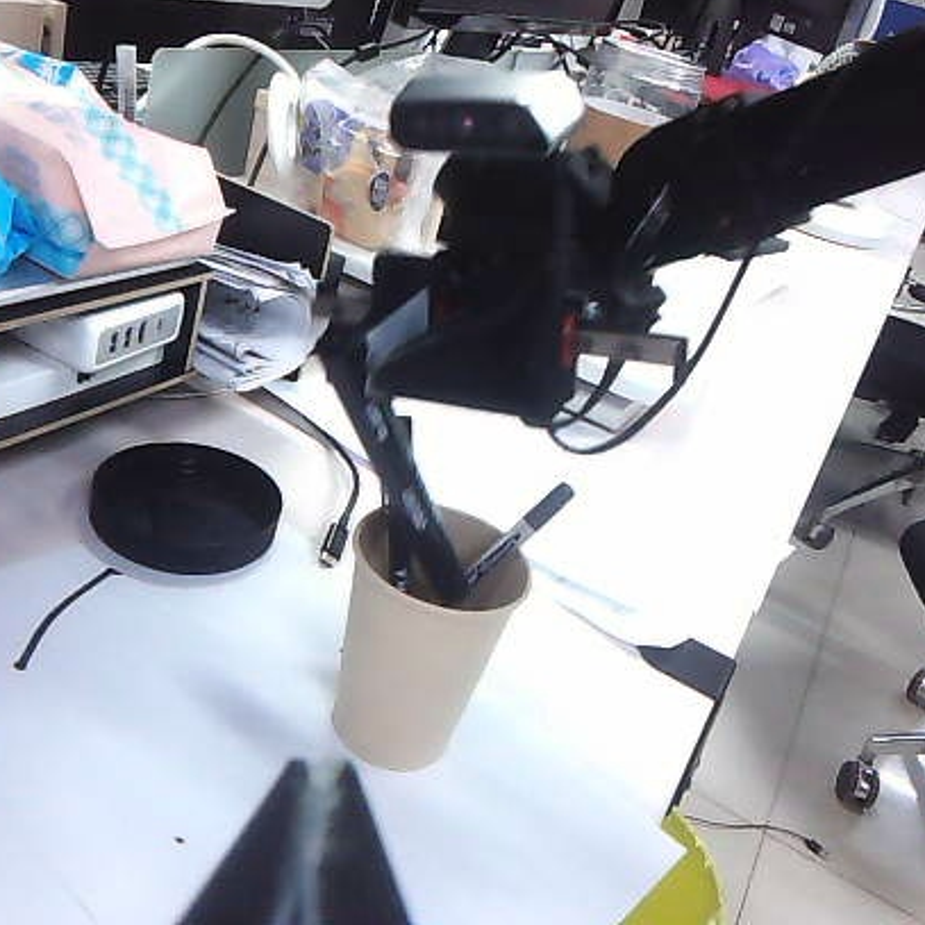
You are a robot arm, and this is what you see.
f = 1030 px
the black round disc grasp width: 99 mm
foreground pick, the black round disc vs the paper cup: the paper cup
